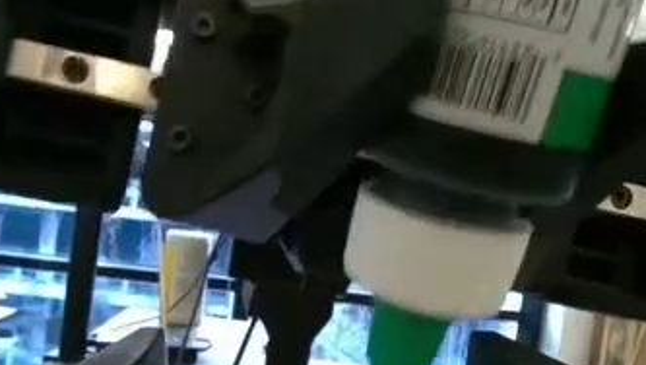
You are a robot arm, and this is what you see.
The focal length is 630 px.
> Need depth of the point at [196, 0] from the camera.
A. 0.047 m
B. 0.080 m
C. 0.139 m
C.
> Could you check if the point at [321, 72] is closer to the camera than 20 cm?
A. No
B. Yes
B.
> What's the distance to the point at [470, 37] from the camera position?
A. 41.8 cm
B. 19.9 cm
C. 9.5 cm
C.
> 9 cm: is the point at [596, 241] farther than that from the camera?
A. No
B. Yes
B.
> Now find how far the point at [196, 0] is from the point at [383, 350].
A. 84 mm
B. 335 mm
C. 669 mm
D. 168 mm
A.
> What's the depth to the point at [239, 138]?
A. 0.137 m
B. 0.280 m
A.
